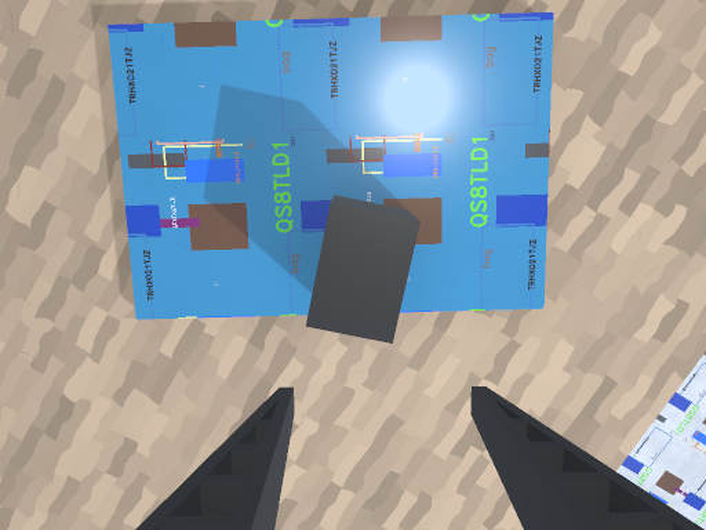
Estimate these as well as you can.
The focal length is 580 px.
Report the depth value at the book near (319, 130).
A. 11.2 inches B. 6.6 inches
A.

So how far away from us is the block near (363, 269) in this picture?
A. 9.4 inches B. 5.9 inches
A.

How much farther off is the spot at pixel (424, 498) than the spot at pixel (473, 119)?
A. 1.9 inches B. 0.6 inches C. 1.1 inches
A.

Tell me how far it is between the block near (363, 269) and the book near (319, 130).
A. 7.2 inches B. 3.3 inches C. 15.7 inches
B.

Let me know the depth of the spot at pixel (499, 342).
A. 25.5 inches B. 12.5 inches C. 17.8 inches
B.

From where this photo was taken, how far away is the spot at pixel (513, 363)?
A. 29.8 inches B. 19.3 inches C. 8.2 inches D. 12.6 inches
D.

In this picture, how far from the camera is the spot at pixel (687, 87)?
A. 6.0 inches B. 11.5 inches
B.

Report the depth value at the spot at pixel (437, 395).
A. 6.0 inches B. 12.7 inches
B.

